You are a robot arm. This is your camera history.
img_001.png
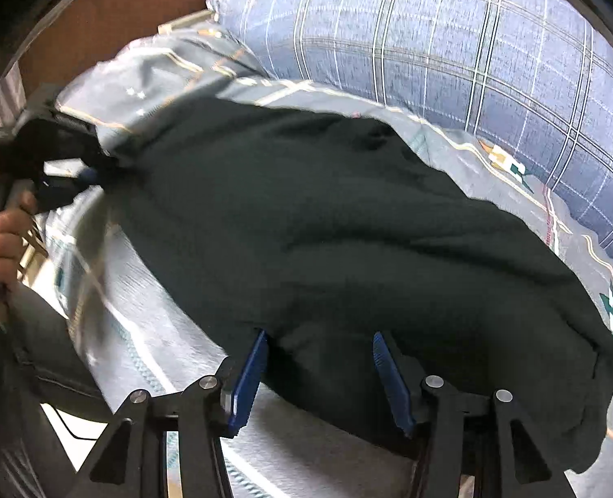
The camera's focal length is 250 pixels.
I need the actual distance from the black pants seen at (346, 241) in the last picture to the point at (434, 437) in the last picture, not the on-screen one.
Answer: Approximately 10.8 centimeters.
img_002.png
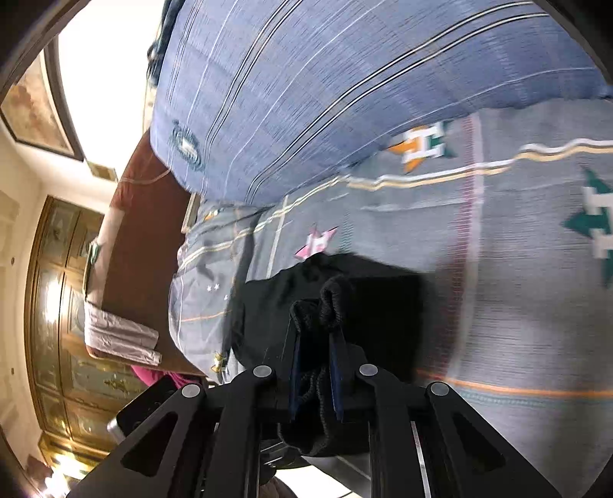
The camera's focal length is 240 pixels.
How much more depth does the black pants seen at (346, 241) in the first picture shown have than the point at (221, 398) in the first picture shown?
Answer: Approximately 7.2 centimeters.
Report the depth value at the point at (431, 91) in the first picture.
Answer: Approximately 28.8 centimeters.
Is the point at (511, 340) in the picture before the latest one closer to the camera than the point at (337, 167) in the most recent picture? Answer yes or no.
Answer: Yes.
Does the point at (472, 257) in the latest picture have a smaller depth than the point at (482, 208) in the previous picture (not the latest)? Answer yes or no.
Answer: No.
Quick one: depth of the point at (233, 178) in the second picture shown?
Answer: Approximately 55.2 centimeters.
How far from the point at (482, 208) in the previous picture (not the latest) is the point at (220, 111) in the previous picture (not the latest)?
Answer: Approximately 24.8 centimeters.
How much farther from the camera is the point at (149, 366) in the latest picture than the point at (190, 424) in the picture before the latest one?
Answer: 65.4 centimeters.
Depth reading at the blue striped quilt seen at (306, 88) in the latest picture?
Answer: Approximately 27.0 centimeters.
